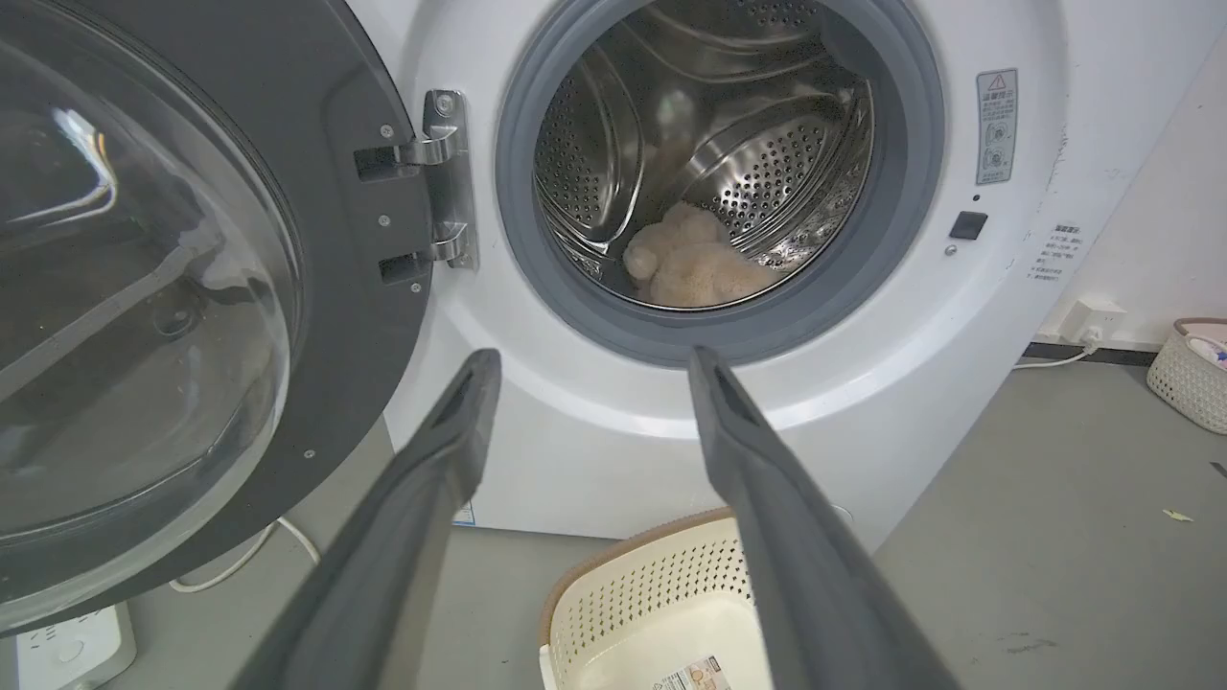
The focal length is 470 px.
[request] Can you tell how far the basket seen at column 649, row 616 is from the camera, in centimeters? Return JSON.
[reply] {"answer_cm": 55.3}
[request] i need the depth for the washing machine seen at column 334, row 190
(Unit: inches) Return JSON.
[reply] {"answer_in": 11.3}
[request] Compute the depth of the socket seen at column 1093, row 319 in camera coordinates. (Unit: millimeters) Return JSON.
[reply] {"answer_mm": 954}
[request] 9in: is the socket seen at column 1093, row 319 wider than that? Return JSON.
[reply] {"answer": false}
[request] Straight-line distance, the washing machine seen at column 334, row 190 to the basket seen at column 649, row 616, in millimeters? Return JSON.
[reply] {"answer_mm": 548}
